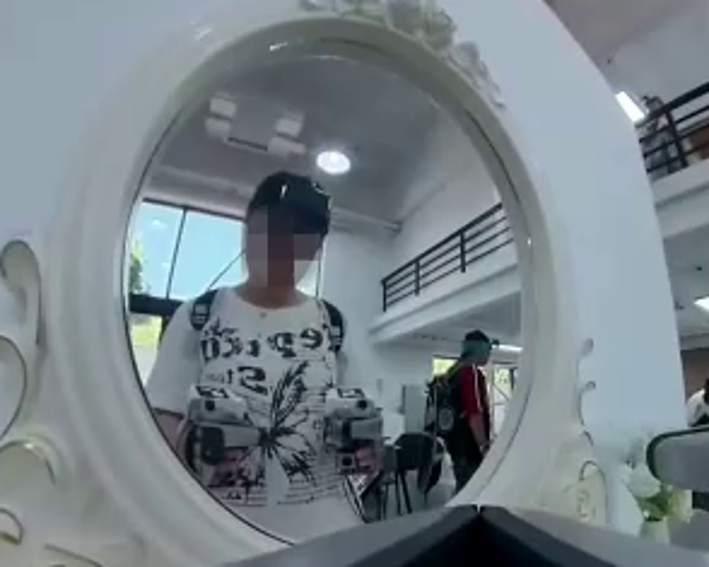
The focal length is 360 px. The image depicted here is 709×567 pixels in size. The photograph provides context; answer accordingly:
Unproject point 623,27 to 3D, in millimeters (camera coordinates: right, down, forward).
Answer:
(3022, -3404, 3280)

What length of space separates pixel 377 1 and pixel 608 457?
0.70 meters

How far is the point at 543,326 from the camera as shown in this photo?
1.394ft

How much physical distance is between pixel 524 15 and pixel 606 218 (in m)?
0.57

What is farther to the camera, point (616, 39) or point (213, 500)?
point (616, 39)

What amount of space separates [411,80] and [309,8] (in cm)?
16.9

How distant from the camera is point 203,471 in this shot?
0.27m

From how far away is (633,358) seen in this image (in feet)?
1.70

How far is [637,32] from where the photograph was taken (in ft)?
10.44

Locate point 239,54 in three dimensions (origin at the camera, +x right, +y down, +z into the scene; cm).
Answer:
(-13.1, -23.8, 37.2)

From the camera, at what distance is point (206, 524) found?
9.24 inches

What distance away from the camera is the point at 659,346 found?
615mm

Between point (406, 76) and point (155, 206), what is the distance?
1.183 feet

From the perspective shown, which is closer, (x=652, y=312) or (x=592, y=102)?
(x=652, y=312)

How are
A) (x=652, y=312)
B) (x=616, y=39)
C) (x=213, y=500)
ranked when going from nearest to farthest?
(x=213, y=500), (x=652, y=312), (x=616, y=39)

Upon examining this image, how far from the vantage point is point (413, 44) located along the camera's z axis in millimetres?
454

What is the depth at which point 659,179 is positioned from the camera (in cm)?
259.5

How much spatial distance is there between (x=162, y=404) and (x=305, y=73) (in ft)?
1.27

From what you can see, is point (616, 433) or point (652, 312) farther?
point (652, 312)

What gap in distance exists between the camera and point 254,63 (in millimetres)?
401

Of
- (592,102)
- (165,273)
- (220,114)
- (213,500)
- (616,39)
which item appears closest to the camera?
(213,500)

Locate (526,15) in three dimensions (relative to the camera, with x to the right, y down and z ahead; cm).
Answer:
(37.9, -70.1, 75.7)

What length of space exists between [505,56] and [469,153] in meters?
0.26
